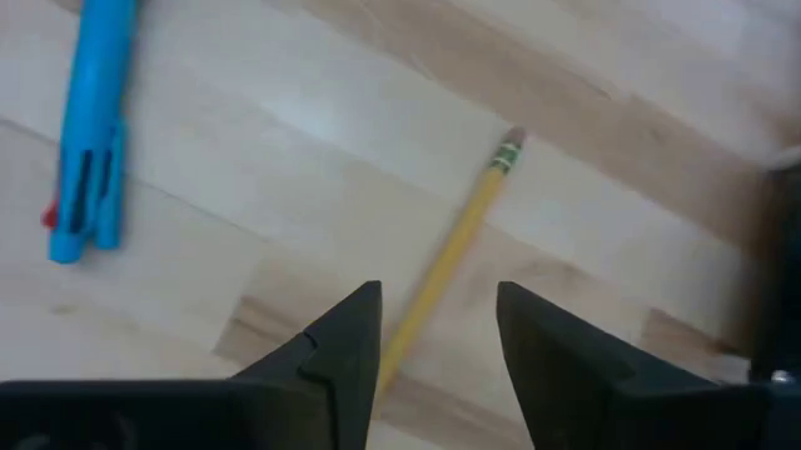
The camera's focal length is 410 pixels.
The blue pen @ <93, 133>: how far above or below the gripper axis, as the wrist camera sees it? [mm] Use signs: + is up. 39
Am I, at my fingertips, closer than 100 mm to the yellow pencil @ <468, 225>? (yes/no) yes
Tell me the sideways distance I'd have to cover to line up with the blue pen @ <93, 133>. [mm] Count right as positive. -112
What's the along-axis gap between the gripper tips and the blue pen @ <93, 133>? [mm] 39
